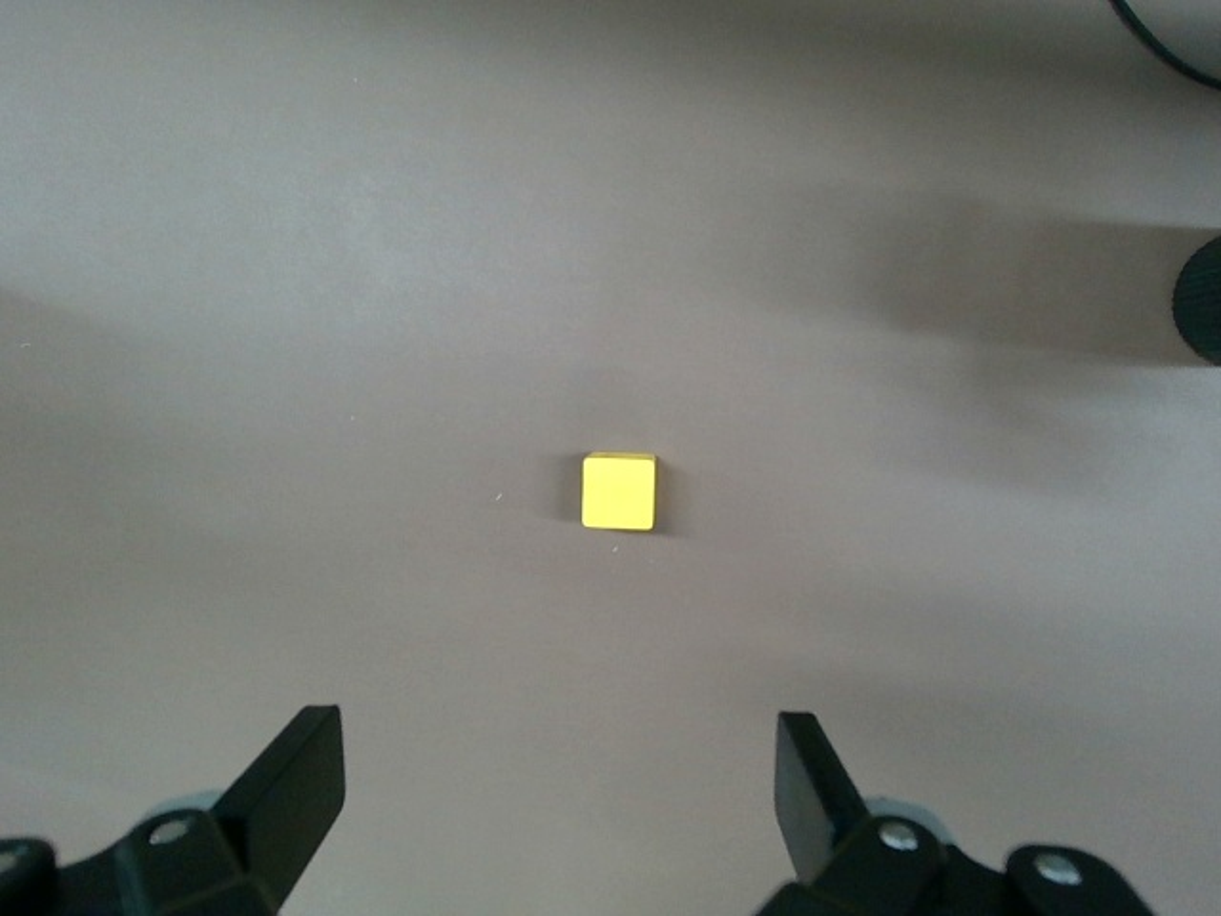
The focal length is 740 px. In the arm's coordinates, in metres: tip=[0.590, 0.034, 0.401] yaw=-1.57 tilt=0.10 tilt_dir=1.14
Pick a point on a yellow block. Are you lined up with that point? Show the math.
Yellow block: at (620, 478)
Going straight down, the gripper lands at: (641, 507)
Offset right in the picture: about -0.014 m
Offset up in the picture: about 0.021 m
Picture right, in the arm's axes = (cos(yaw), sin(yaw)) = (cos(-1.57), sin(-1.57)) = (0.001, -1.000)
Picture up, in the arm's axes = (-sin(yaw), cos(yaw)) = (1.000, 0.001)
Move = offset right * picture right + offset up * picture up = -0.014 * (0.001, -1.000) + 0.021 * (1.000, 0.001) = (0.021, 0.014) m
Target = tip + move = (0.590, 0.034) + (0.021, 0.014) = (0.611, 0.048) m
Distance to move = sqrt(0.021^2 + 0.014^2) = 0.025 m
Lined up (within 0.02 m)? 0.025 >= 0.02, so no
